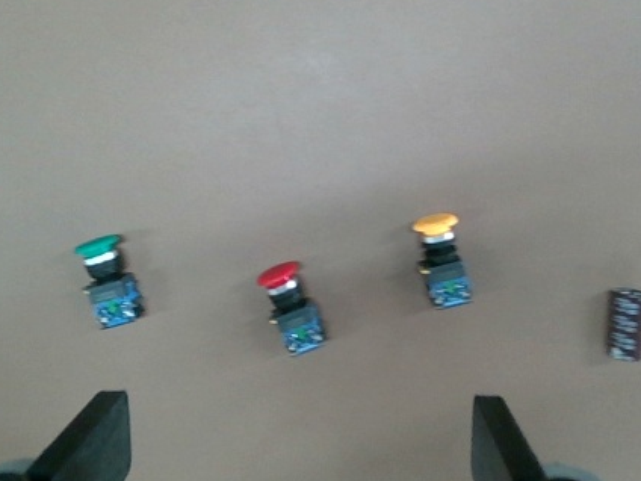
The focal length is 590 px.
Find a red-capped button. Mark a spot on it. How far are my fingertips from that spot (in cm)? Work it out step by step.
Where the fingertips would meet: pixel (306, 410), depth ≈ 16.4 cm
Red-capped button: pixel (278, 274), depth ≈ 51.7 cm
Forward = object depth − fingertip depth = 51.7 − 16.4 = 35.3 cm
Right of the fingertips ≈ -4.8 cm
Down from the fingertips ≈ 0.8 cm
Distance = √(forward² + right² + down²) = √(35.3² + (-4.8)² + 0.8²) = 35.6 cm
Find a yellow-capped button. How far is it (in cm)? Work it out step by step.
Location: (437, 224)
Edge pixels: (413, 225), (452, 225)
Size in the image = 452 − 413 = 39 px
True size ≈ 3.5 cm
Depth = focal length × true size / size in the image = 590 × 3.5 / 39 = 52.9 cm
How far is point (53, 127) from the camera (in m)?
0.523
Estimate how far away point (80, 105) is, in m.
0.521
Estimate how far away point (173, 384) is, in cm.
55.2
